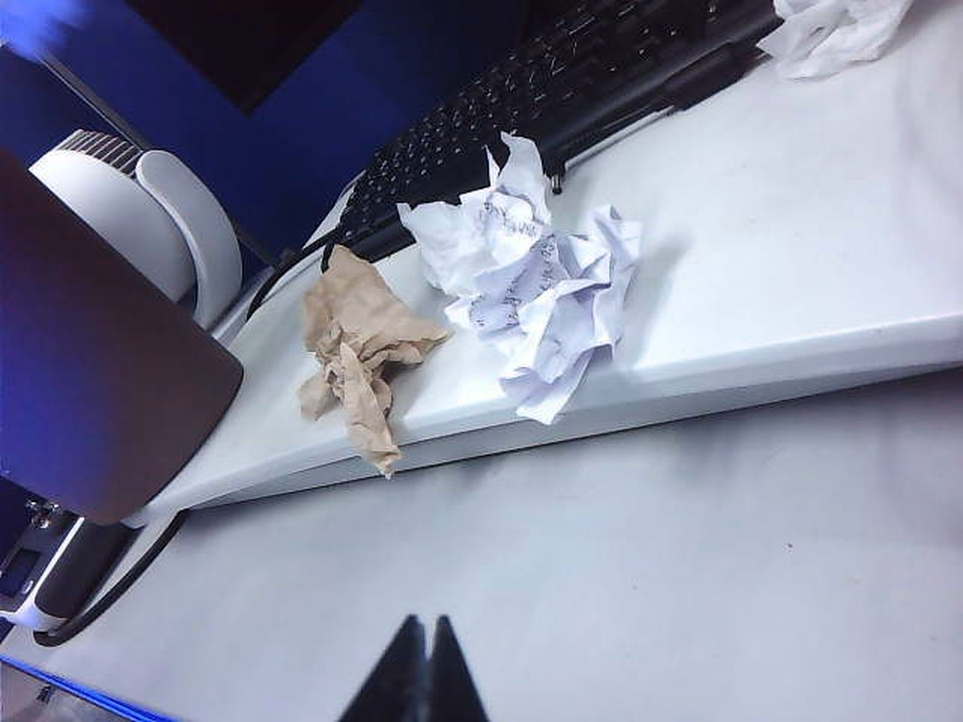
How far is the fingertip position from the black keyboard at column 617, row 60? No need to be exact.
About 15 inches.
